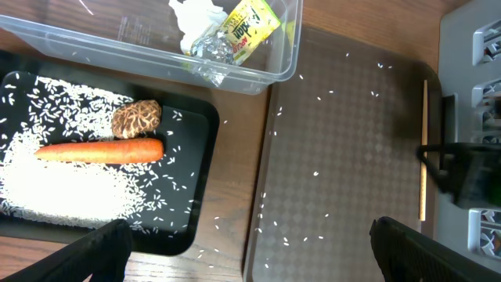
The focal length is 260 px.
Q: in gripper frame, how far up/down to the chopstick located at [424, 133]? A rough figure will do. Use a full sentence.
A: For the arm to point straight at the chopstick located at [424, 133], its up/down shift in the tool frame is 10cm down.
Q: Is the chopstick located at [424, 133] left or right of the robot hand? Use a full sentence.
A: With the gripper as reference, the chopstick located at [424, 133] sits to the right.
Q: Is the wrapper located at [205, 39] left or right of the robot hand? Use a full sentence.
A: With the gripper as reference, the wrapper located at [205, 39] sits to the left.
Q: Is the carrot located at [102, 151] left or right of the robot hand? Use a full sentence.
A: With the gripper as reference, the carrot located at [102, 151] sits to the left.
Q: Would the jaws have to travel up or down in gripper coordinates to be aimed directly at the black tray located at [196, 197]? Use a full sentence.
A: In the gripper frame, the vertical direction toward the black tray located at [196, 197] is down.
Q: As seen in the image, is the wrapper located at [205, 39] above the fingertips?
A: Yes.
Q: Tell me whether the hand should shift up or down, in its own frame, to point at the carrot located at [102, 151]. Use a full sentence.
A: To aim directly at the carrot located at [102, 151], the end effector must shift, in its own frame, down.
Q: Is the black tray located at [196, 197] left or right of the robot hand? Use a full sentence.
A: With the gripper as reference, the black tray located at [196, 197] sits to the left.
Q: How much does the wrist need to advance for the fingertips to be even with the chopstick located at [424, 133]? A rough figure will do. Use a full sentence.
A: The chopstick located at [424, 133] lies ahead of the gripper tips, along the gripper axis, by 32cm.
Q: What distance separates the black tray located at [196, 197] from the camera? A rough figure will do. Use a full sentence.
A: From where the picture was taken, the black tray located at [196, 197] is about 33cm away.
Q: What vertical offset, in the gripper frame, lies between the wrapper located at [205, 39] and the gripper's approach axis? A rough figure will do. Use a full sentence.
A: Viewed through the wrist-mounted camera, the wrapper located at [205, 39] is displaced vertically from the gripper's boresight by 5cm up.
